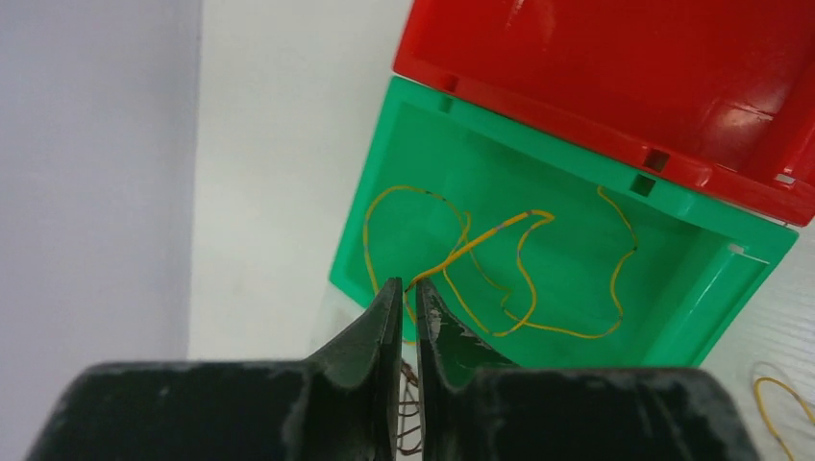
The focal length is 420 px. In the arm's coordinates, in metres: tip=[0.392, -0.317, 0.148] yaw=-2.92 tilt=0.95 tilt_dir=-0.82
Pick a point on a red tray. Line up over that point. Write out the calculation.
Red tray: pixel (669, 82)
Where the gripper would land: (532, 243)
Offset right in the image ≈ 0.068 m
Offset up in the image ≈ 0.085 m
Image right, in the arm's axes = (cos(yaw), sin(yaw)) = (cos(-2.92), sin(-2.92)) = (-0.976, -0.220)
Image up, in the arm's axes = (-sin(yaw), cos(yaw)) = (0.220, -0.976)
Move = offset right * image right + offset up * image up = 0.068 * (-0.976, -0.220) + 0.085 * (0.220, -0.976) = (-0.048, -0.098) m
Goal = tip + move = (0.392, -0.317) + (-0.048, -0.098) = (0.344, -0.415) m
Length of the move = sqrt((-0.048)^2 + (-0.098)^2) = 0.109 m
Lined up already (within 0.02 m)? 0.109 >= 0.02, so no
